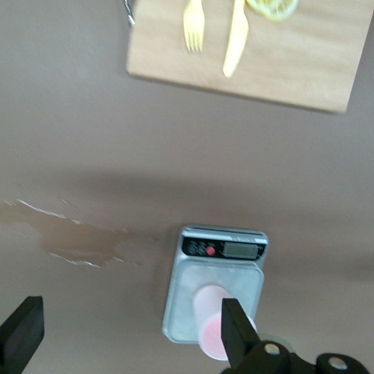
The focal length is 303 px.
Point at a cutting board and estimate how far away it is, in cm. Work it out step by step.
Pixel: (252, 54)
Endpoints: (127, 56), (360, 56)
Span in the image = 360 - 127 = 233 px
Physical span ≈ 33.3 cm
Depth = focal length · physical span / span in the image = 303 · 33.3 / 233 = 43.3 cm
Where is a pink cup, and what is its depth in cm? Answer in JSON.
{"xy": [210, 326], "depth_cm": 39.6}
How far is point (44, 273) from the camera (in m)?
0.468
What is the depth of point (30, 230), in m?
0.449
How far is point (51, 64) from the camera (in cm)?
39.6
